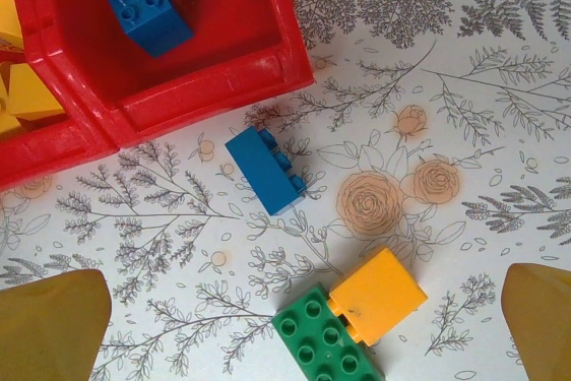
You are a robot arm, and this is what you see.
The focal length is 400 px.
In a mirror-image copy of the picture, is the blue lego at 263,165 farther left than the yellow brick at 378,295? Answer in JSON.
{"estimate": "no"}

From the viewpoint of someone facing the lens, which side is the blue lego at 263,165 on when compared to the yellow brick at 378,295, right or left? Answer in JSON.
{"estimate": "right"}

